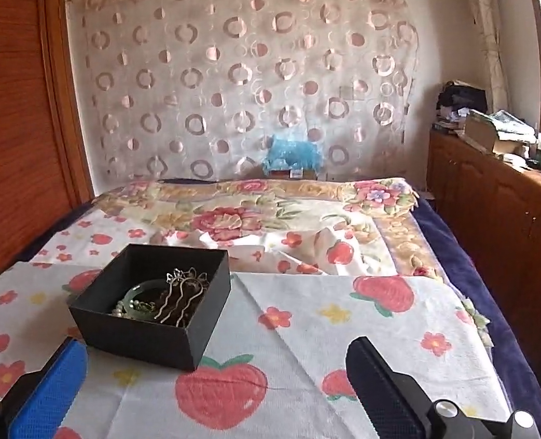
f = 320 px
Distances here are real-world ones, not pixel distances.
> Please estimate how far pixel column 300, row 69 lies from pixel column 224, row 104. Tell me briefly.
I get 54 cm.
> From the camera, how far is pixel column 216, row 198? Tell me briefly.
It's about 138 cm away.
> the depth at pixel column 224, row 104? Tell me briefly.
It's roughly 199 cm from the lens.
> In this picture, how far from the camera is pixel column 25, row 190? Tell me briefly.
I'd say 94 cm.
